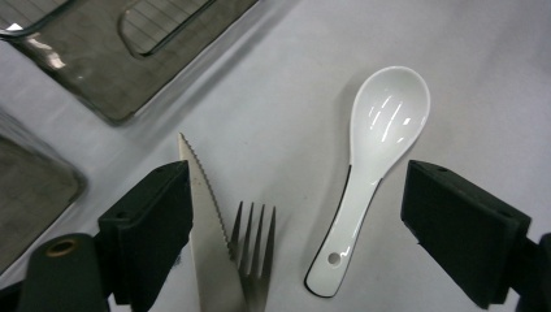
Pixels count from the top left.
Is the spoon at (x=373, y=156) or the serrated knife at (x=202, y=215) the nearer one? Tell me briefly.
The serrated knife, by the look of it.
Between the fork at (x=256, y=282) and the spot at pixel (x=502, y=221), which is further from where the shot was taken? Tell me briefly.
Probably the fork at (x=256, y=282).
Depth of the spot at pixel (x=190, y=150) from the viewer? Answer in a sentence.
That's 15.0 cm.
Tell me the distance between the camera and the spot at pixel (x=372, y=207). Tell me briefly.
Roughly 16.2 cm from the viewpoint.
